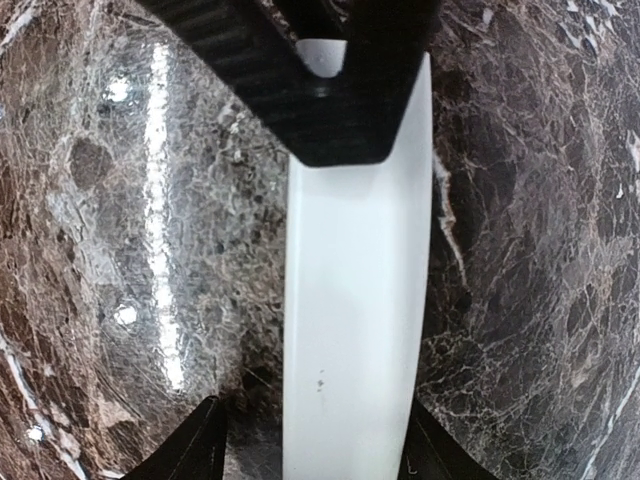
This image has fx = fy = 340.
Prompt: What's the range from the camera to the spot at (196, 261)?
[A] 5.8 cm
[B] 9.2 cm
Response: B

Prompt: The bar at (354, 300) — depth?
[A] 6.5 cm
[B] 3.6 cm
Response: A

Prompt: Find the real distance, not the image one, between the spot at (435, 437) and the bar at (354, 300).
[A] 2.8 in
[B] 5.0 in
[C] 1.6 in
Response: C

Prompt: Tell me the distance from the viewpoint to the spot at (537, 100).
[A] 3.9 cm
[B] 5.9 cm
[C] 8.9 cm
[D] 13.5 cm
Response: C

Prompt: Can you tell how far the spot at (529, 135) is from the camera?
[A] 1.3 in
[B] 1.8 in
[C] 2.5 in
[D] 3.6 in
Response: D

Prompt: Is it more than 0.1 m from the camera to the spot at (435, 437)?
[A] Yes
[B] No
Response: B

